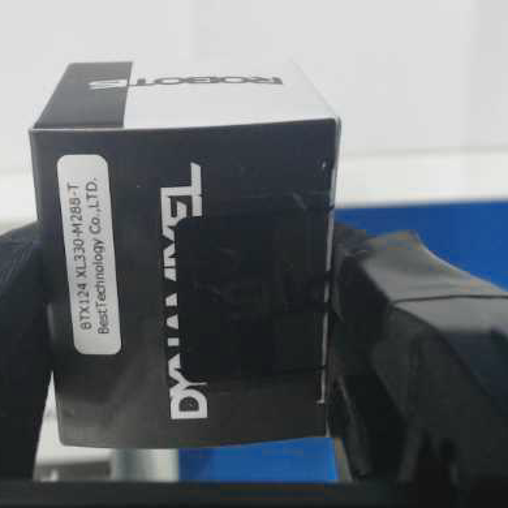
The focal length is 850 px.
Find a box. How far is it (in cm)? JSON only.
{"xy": [185, 176], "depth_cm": 12.4}
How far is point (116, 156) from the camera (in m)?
0.12
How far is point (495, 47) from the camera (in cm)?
24.5
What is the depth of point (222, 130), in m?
0.12
